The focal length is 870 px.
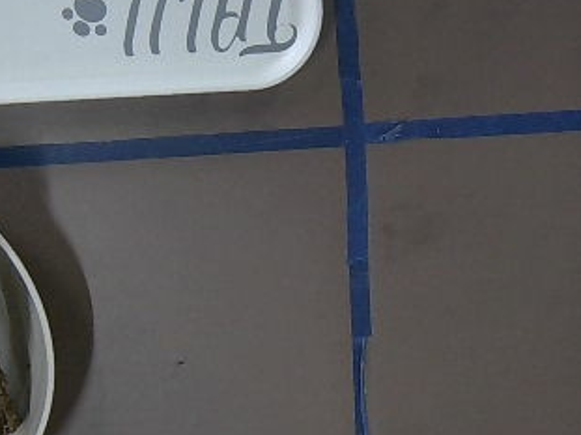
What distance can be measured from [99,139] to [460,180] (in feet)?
0.576

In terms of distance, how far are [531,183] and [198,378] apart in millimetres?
193

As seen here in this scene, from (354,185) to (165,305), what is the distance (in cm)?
11.2

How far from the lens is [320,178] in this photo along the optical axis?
425 mm

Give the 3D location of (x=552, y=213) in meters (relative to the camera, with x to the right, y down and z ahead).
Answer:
(0.129, -0.002, 0.426)

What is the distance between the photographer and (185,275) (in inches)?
17.11

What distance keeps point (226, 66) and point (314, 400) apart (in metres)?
0.173

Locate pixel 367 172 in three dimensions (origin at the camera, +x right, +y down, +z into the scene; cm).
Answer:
(3.7, -2.2, 42.4)

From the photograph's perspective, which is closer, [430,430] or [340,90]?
[340,90]

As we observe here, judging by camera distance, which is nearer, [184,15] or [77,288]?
[184,15]

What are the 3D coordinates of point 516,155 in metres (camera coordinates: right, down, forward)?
(0.110, -0.030, 0.421)

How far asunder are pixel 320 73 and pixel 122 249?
130 millimetres

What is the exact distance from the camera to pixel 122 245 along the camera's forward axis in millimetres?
433

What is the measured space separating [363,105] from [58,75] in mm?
144

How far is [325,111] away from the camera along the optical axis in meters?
0.420

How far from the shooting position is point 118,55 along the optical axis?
0.415 metres

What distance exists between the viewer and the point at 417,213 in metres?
0.427

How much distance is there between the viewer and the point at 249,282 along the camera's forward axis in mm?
434

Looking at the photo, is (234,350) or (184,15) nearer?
(184,15)

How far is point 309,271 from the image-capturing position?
1.420 ft

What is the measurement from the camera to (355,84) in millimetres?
417
